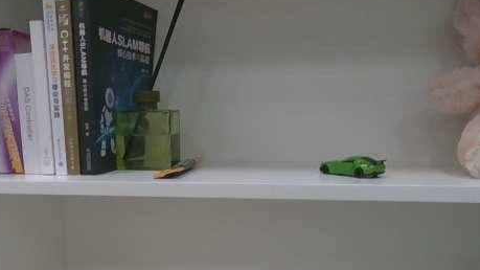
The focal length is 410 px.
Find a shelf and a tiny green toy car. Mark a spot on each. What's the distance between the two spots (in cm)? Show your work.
Shelf: pixel (269, 185), depth ≈ 47.5 cm
Tiny green toy car: pixel (352, 166), depth ≈ 50.4 cm
Gap across the image ≈ 11.2 cm
Depth gap = 50.4 - 47.5 = 2.9 cm
Straight-line distance = √(gap across the image² + depth gap²) = √(11.2² + 2.9²) = 11.6 cm
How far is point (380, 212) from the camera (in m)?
0.681
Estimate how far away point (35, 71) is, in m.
0.564
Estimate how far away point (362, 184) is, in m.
0.455
